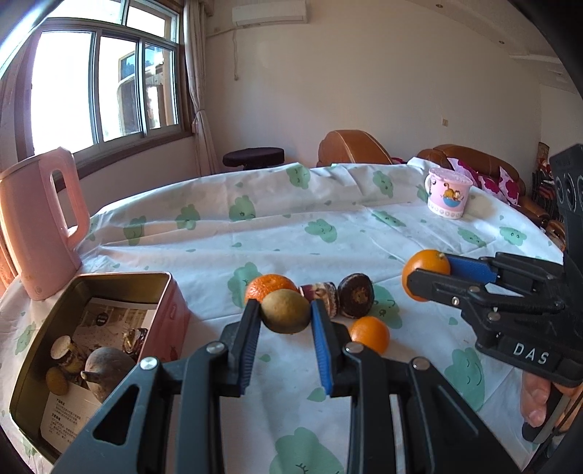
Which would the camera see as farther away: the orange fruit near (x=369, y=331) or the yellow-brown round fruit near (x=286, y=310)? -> the orange fruit
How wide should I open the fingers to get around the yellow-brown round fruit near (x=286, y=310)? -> 0.024 metres
